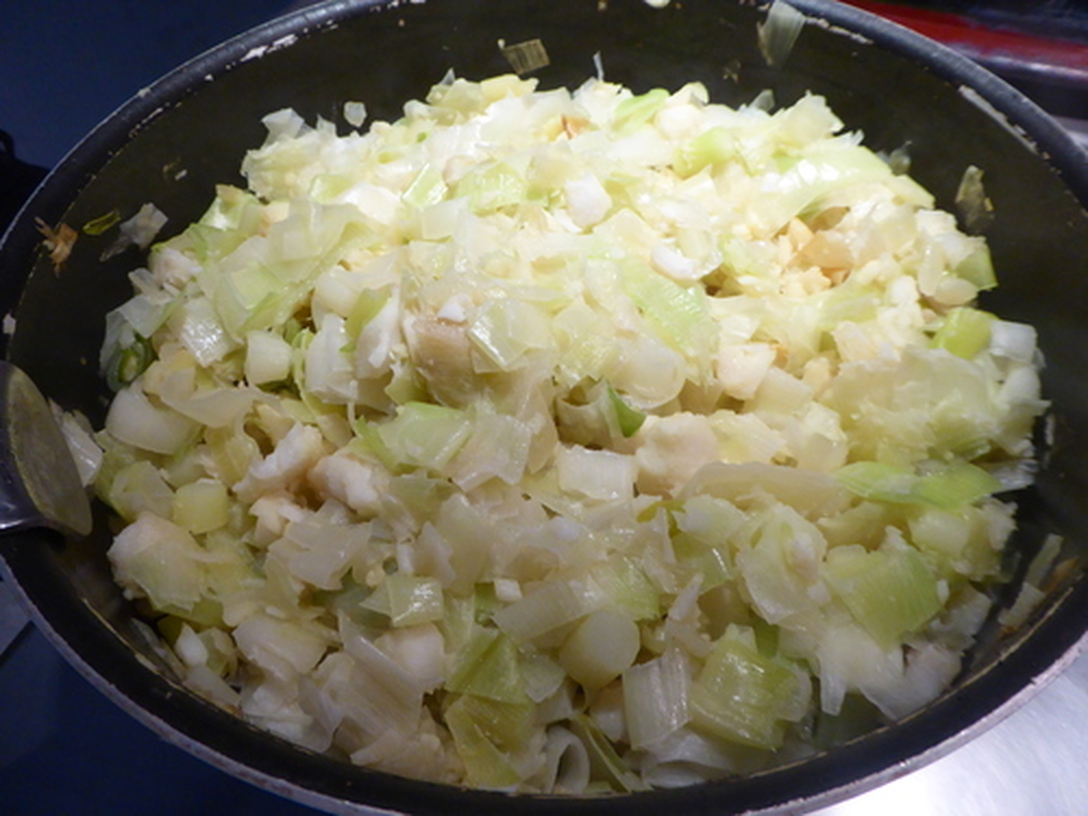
Operator: Does the pile of chopped vegetable measure less than 0.096 m from side to side? Answer yes or no.
Robot: No
